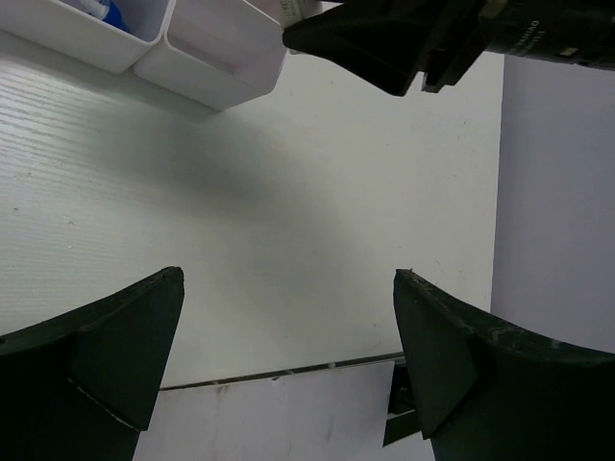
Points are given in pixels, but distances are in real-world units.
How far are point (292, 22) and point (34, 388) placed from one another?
0.700 feet

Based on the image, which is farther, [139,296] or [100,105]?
[100,105]

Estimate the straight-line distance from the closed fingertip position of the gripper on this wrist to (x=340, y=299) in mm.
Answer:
337

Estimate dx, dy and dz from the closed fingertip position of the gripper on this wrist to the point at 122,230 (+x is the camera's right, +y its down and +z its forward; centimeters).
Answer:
(-13.8, -2.0, 15.4)

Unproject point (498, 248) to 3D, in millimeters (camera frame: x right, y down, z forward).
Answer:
(433, 31, 821)

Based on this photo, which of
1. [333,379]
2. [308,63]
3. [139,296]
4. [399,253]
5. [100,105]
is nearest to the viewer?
[139,296]

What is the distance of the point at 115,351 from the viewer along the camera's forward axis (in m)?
0.097

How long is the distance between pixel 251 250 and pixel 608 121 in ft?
2.455

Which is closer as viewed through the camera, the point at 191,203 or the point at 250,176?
the point at 191,203

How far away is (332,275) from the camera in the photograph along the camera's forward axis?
1.522 feet

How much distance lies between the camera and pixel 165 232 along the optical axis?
0.327 meters

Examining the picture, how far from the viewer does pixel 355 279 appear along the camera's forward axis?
19.43 inches

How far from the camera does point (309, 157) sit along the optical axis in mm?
437

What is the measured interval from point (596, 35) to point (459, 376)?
17.7cm

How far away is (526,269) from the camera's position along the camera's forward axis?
2.556 ft

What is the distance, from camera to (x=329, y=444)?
0.462 metres

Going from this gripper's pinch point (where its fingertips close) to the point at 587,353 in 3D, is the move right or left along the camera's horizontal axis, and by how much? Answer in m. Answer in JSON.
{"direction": "right", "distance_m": 0.056}

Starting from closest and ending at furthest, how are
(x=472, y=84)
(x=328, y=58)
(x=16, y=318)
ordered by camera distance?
(x=328, y=58) → (x=16, y=318) → (x=472, y=84)

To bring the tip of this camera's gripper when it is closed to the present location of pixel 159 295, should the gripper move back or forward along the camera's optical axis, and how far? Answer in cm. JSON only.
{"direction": "back", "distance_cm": 2.4}

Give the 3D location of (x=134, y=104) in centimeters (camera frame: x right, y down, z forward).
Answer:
(-13.6, -10.7, 30.7)

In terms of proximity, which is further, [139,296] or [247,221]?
[247,221]

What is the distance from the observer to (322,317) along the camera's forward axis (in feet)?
1.492

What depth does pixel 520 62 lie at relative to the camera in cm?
83.2

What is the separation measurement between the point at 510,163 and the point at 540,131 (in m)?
0.085

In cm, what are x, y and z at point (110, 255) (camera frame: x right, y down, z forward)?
(-15.1, 1.7, 29.8)

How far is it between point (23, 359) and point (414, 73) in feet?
0.702

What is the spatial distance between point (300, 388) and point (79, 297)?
255mm
